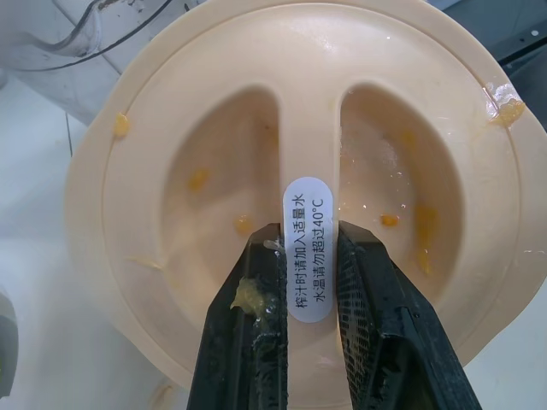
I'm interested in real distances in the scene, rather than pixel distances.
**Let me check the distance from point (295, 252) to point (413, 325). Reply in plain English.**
Going straight from point (295, 252) to point (413, 325) covers 1.4 inches.

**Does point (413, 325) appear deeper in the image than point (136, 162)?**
no

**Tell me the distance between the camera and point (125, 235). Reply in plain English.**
The camera sees point (125, 235) at a depth of 4.1 inches.

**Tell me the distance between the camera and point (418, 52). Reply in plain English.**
In this image, the depth of point (418, 52) is roughly 3.8 inches.

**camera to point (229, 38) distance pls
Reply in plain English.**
Point (229, 38) lies at roughly 3.7 inches from the camera.

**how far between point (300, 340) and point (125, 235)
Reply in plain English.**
The segment joining point (300, 340) and point (125, 235) has a length of 2.4 inches.

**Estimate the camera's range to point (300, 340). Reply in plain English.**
The distance between the lens and point (300, 340) is 3.8 inches.

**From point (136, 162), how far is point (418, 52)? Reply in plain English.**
Between point (136, 162) and point (418, 52), the distance is 3.5 inches.

